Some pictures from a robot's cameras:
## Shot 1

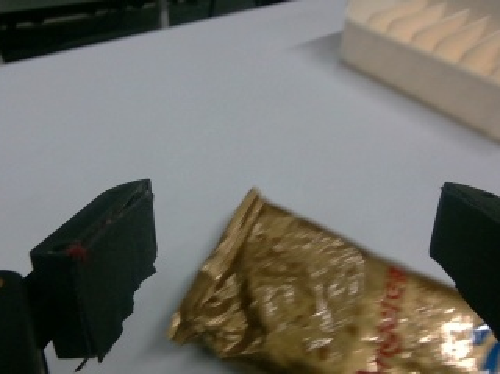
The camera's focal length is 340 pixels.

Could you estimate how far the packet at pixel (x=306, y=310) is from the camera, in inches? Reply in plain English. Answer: I'd say 6.0 in.
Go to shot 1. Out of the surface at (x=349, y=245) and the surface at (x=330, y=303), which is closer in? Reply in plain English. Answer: the surface at (x=330, y=303)
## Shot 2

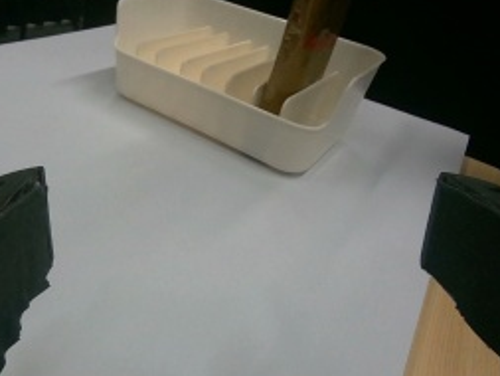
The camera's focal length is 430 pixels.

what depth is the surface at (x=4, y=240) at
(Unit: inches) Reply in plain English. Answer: 2.8 in, roughly.
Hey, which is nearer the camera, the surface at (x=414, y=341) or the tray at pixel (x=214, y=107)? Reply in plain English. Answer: The closer one is the surface at (x=414, y=341).
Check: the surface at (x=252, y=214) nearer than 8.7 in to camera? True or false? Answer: false
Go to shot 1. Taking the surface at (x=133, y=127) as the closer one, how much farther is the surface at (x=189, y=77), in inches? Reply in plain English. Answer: That's about 2.5 in.
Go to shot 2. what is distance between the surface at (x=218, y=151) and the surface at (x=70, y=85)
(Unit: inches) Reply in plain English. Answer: roughly 6.9 in
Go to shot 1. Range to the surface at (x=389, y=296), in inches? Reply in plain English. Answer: It's 6.2 in away.
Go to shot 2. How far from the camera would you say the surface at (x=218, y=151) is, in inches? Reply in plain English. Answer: The surface at (x=218, y=151) sits about 14.9 in away.
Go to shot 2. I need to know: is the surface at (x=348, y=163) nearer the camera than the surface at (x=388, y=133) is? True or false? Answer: true
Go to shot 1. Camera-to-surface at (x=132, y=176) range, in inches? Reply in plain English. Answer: The camera is 9.2 in from the surface at (x=132, y=176).
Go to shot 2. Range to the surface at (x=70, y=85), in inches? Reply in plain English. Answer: About 16.5 in from the camera.
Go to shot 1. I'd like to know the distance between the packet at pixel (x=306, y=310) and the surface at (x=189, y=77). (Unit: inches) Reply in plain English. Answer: About 10.3 in, straight-line.
